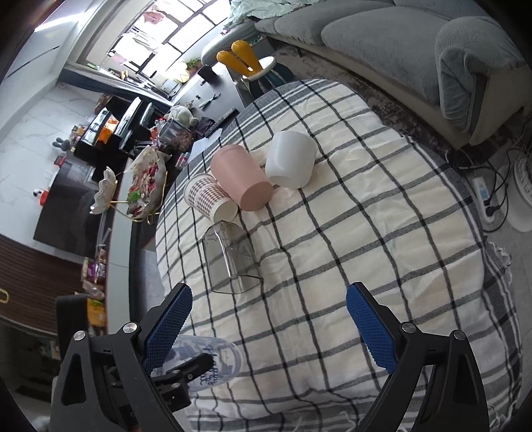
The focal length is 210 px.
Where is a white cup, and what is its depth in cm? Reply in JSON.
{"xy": [292, 150], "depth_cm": 25.1}
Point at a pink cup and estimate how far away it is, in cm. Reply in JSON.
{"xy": [235, 170], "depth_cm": 29.9}
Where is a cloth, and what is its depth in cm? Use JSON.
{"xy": [383, 215], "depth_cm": 21.8}
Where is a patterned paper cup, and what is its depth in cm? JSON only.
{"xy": [203, 194], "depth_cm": 33.2}
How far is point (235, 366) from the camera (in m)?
0.19
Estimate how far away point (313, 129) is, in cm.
31.3
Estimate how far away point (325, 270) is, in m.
0.24
